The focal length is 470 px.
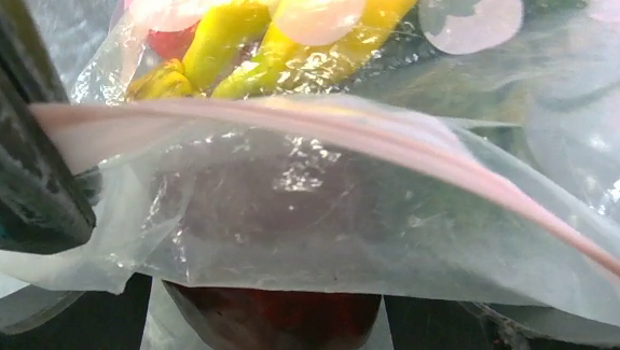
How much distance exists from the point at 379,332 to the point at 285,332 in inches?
3.06

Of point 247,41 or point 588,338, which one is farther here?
point 247,41

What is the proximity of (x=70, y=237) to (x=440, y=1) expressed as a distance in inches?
4.69

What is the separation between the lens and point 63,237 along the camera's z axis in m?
0.064

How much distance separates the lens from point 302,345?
122mm

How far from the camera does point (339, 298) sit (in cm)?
12.3

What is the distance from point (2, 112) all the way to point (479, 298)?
3.17 inches

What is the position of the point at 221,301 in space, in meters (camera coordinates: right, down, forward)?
(-0.023, 0.033, 0.119)

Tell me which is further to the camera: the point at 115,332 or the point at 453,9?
the point at 453,9

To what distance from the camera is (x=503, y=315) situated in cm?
7.9

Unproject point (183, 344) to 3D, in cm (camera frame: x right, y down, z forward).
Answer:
(-4.9, 6.5, 17.5)

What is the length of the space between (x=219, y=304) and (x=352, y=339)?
0.127 ft

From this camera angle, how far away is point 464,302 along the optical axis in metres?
0.087

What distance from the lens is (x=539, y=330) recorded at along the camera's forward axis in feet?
0.226

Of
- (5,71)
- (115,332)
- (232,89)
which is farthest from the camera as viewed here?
(232,89)

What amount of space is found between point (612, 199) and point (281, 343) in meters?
0.176

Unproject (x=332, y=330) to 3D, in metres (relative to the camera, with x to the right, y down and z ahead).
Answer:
(0.006, 0.041, 0.125)

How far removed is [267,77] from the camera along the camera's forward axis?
0.415 feet

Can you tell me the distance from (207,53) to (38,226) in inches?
3.23

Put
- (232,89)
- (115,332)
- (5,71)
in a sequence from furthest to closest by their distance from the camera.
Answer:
(232,89) > (115,332) > (5,71)

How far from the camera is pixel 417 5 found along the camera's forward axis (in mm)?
138

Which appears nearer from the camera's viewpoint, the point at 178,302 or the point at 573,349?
the point at 573,349

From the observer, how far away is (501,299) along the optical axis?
87 millimetres
